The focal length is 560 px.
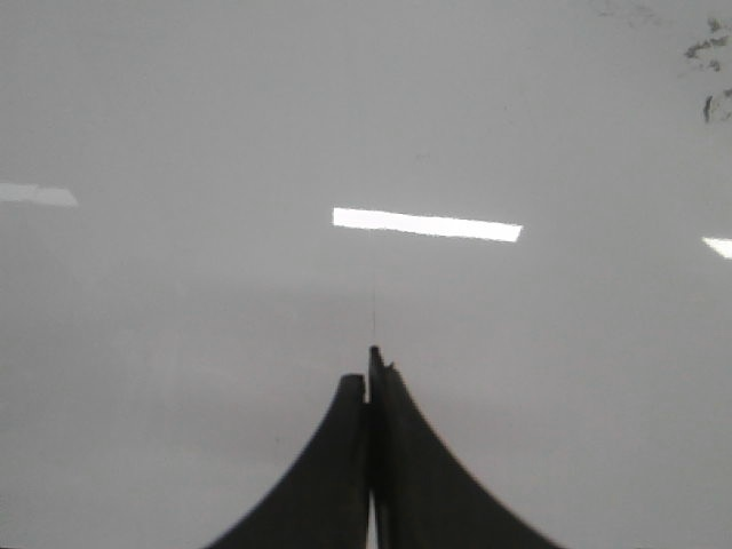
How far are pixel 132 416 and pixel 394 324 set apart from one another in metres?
0.15

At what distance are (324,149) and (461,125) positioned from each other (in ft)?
0.25

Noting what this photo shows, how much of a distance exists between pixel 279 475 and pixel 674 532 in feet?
0.69

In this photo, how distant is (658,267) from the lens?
0.30 metres

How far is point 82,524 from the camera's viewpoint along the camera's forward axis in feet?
1.01

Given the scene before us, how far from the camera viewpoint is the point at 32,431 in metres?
0.31

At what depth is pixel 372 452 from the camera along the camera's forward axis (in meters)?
0.09

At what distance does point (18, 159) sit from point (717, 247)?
38.5cm

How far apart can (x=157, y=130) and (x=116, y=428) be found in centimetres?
16.5

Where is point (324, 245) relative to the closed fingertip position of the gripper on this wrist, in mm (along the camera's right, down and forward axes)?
(-24, -41, 189)

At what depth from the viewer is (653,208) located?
30.4 centimetres

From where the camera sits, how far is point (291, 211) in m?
0.31

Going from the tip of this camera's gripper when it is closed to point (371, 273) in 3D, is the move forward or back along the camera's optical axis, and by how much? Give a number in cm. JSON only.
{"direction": "forward", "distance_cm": 18.7}

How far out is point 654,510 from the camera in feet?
0.98

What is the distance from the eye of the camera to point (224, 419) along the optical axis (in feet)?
1.01

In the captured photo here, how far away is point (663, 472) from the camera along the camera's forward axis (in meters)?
0.30

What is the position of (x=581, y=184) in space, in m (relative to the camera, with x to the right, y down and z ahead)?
(0.118, -0.041, 0.305)

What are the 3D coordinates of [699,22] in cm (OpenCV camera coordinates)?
(18.7, -13.2, 31.4)

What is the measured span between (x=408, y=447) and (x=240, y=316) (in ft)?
0.79

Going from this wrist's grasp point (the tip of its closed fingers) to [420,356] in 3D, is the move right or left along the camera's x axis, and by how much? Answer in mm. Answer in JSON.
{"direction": "right", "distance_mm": 28}

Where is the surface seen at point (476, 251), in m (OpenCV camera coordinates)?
(0.061, -0.006, 0.302)

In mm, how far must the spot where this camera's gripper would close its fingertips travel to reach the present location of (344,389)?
18
